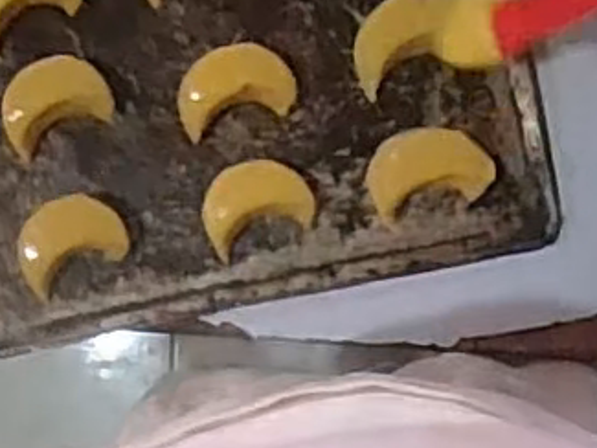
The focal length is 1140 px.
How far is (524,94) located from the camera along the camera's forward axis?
0.635 metres

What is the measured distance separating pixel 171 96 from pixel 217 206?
74mm

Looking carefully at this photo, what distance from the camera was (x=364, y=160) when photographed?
2.063 ft

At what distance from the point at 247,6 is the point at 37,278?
0.190 m

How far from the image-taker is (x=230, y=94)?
0.607 meters

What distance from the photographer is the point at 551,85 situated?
0.639 metres

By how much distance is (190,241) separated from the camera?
63.1 centimetres

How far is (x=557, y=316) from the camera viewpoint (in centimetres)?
63.3

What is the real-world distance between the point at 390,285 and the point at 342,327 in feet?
0.115

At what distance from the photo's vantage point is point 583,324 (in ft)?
2.086

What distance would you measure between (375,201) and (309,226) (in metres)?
0.039

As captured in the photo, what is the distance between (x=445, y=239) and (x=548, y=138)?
0.079 metres

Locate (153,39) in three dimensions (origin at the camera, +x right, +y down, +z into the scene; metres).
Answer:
(-0.081, -0.103, 0.638)

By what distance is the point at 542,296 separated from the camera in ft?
2.074

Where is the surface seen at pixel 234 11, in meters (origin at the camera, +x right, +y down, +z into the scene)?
(-0.036, -0.118, 0.640)

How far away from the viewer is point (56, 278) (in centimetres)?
60.9

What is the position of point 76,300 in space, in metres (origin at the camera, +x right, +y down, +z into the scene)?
(-0.122, 0.042, 0.616)

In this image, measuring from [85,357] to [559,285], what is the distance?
2.961ft
